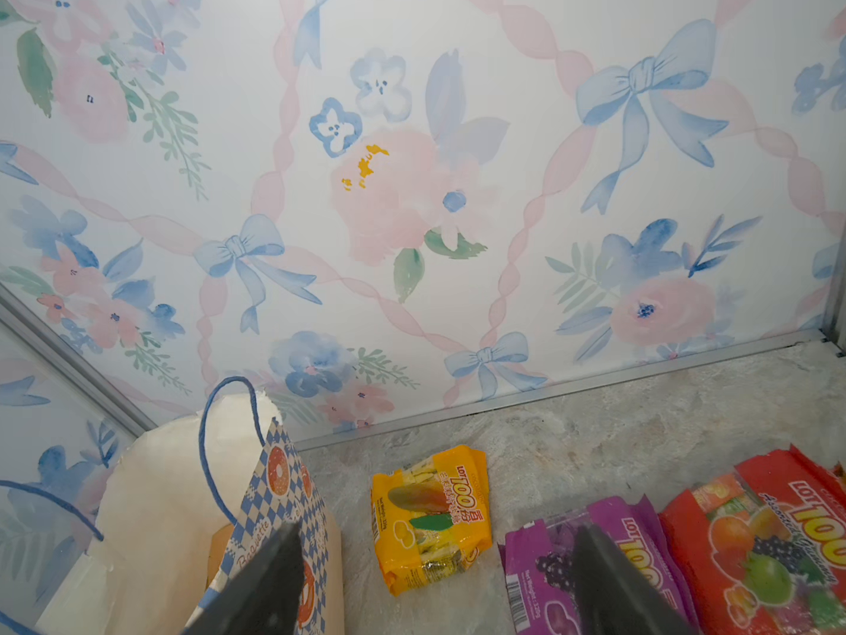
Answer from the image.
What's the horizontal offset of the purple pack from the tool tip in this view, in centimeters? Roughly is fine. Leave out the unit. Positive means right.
10
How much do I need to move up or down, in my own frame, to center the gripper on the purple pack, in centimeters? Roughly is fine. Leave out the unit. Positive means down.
32
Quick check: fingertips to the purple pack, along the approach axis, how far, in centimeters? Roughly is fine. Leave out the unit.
23
